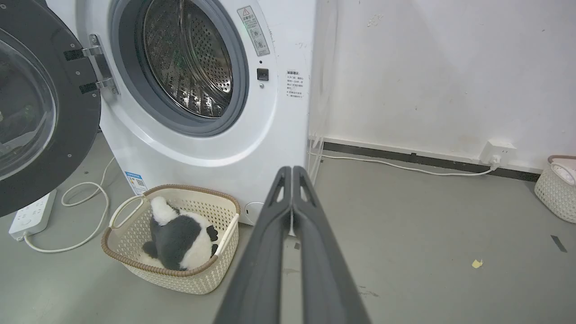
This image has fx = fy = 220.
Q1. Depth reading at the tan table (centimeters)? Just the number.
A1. can't see any tan table

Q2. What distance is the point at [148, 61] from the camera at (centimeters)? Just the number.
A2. 56.6

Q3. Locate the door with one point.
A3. [41, 113]

